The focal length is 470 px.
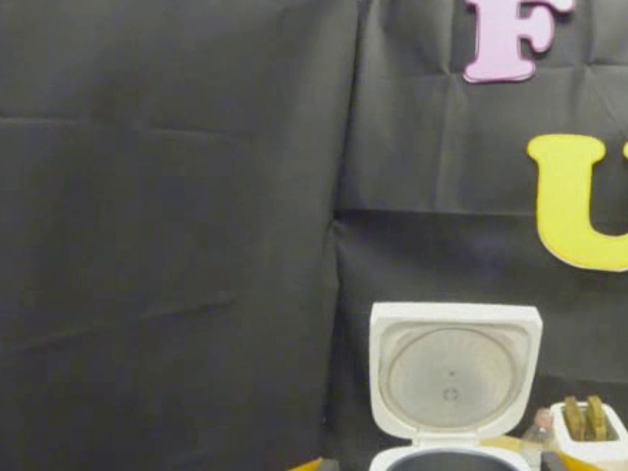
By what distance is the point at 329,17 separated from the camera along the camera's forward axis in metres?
1.302

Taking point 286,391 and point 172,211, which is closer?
point 172,211

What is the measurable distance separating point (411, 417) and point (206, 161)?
0.735 meters

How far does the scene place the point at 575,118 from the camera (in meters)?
0.925

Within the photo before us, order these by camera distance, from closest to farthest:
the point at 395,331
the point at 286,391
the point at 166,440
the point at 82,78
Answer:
1. the point at 395,331
2. the point at 82,78
3. the point at 166,440
4. the point at 286,391

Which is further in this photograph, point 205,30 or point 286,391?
point 286,391

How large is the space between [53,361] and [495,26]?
139.3 centimetres

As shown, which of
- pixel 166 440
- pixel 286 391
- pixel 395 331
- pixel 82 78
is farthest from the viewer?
pixel 286 391

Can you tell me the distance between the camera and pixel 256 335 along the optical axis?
3.601ft

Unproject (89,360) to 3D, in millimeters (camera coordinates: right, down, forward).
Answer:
(-451, 253, 784)

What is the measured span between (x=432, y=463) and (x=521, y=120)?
0.904 m

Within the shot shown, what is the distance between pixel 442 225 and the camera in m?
1.124

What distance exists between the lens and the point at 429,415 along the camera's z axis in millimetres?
670

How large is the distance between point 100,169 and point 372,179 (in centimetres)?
74.3

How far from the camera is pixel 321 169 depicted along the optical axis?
50.64 inches

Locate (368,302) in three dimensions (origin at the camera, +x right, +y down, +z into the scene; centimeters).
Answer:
(14.7, 21.1, 124.8)

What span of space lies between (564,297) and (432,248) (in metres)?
0.363

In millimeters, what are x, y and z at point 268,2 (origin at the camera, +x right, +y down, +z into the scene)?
(-169, -722, 1116)

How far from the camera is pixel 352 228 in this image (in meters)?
1.298

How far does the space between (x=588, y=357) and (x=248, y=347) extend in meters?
0.811

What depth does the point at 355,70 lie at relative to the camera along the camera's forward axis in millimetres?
1406

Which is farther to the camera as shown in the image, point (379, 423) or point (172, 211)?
point (172, 211)

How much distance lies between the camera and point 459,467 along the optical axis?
628 mm
